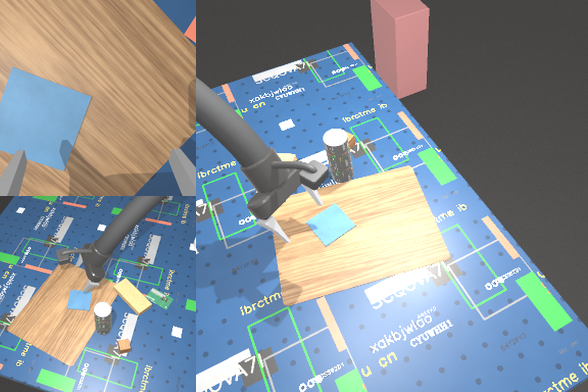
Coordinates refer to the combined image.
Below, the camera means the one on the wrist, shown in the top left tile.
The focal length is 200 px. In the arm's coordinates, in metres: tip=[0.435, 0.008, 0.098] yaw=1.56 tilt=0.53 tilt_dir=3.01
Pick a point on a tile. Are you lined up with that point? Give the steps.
Tile: at (38, 119)
Going straight down, the gripper lands at: (89, 137)
Gap right in the image ≈ -0.050 m
Gap up in the image ≈ 0.019 m
Image right, in the arm's axes = (cos(yaw), sin(yaw)) = (cos(1.56), sin(1.56)) = (0.011, 1.000)
Image up, in the arm's axes = (-sin(yaw), cos(yaw)) = (-1.000, 0.011)
Move = gap right × image right + gap up × image up = -0.050 × (0.011, 1.000) + 0.019 × (-1.000, 0.011) = (-0.020, -0.050) m
New position = tip + move = (0.435, 0.008) + (-0.020, -0.050) = (0.415, -0.042) m
Length of the move = √((-0.020)² + (-0.050)²) = 0.054 m
Lined up (within 0.02 m)? 0.054 ≥ 0.02, so no
